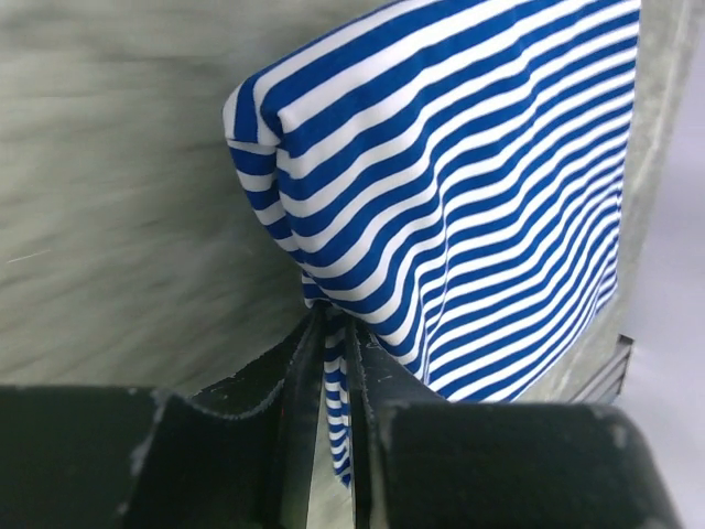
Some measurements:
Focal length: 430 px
depth reading for the spot at <101, 378>: 0.11 m
sensor-to-spot at <90, 336> distance: 0.10 m
viewer distance to the spot at <669, 413>: 0.43 m
camera-to-spot at <301, 314> distance: 0.15 m
